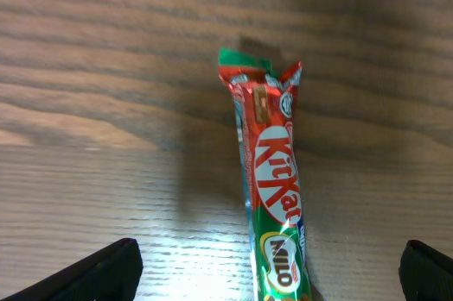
the KitKat bar at pixel 263,90 separation from fingertips ... 6.0 centimeters
